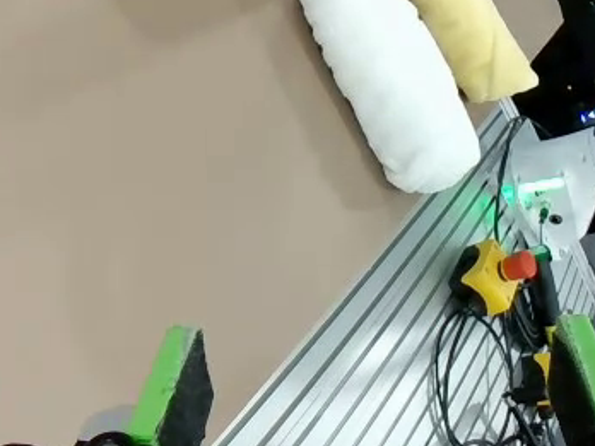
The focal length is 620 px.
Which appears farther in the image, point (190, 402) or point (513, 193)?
point (513, 193)

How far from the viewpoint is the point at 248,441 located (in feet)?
1.756

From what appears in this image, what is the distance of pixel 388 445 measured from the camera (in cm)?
65.6

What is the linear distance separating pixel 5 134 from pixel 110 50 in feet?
0.301

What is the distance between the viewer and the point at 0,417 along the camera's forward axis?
0.274m

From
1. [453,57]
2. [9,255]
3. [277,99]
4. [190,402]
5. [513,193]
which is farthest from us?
[513,193]

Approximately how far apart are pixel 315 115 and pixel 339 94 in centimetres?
4.0

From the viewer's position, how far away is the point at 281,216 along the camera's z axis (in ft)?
1.425

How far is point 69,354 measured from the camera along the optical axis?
30.8 centimetres

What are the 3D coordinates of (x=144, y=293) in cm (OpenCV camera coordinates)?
(-8.8, 4.1, 34.8)

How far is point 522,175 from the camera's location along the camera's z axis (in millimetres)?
991

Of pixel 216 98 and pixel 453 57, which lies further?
pixel 453 57

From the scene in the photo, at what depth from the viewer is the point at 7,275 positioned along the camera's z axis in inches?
11.56

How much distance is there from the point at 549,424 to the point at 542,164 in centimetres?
42.8

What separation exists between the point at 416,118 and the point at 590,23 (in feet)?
5.164

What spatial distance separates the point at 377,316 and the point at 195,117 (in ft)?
1.237

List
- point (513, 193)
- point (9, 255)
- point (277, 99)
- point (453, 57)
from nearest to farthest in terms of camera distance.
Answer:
1. point (9, 255)
2. point (277, 99)
3. point (453, 57)
4. point (513, 193)

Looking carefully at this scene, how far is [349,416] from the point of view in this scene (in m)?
0.627

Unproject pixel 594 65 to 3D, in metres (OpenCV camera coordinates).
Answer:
(0.950, -0.498, 1.791)

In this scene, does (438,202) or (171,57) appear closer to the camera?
(171,57)

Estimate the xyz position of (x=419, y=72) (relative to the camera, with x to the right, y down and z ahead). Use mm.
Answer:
(95, -118, 471)

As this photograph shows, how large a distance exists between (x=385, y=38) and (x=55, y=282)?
0.305 meters

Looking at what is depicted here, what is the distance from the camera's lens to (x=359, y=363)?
65.7 centimetres
